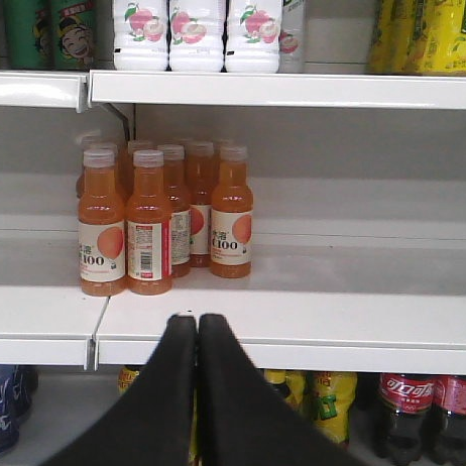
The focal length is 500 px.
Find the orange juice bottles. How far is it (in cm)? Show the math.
Pixel: (145, 222)
Endpoints: (149, 150), (149, 295)
Size in pixels = 295 - 150 = 145 px
Physical size ≈ 19.7 cm
Depth = focal length * physical size / size in pixels = 500 * 19.7 / 145 = 67.9 cm
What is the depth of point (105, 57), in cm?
80.0
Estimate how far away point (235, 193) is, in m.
0.73
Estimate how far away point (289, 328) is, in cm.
61.6
